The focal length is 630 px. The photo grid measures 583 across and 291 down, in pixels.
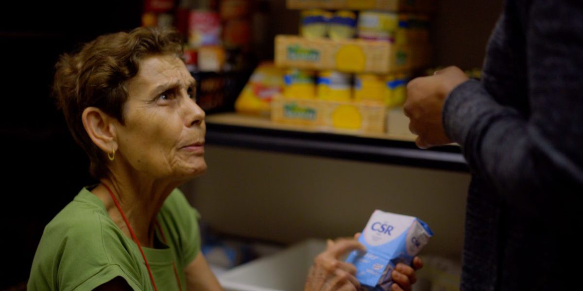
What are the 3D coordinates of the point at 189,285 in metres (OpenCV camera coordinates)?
(-0.24, 0.33, 1.48)

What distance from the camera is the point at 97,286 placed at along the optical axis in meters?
1.06

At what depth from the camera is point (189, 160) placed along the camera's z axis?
1.24 metres

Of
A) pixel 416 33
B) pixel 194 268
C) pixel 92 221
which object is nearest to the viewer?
pixel 92 221

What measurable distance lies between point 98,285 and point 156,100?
378 mm

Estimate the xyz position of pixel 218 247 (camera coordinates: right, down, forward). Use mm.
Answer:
(-247, 346, 2123)

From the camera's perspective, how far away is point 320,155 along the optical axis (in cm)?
165

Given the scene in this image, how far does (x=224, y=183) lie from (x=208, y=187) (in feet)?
0.23

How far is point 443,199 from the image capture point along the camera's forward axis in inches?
78.4

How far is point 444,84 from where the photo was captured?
2.48 ft

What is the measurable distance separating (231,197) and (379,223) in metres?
1.32

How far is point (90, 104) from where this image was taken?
1219mm

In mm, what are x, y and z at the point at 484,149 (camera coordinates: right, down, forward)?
(199, 4, 648)

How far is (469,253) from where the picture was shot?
2.64 feet

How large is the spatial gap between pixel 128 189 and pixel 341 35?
74cm

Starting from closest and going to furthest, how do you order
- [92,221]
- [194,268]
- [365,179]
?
1. [92,221]
2. [194,268]
3. [365,179]

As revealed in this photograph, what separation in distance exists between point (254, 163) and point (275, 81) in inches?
20.4

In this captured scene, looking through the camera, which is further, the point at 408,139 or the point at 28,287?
the point at 408,139

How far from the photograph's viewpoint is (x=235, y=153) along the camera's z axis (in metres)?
2.39

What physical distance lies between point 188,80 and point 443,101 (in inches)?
26.7

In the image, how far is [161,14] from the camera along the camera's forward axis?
1.99m

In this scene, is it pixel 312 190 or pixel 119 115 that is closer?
pixel 119 115
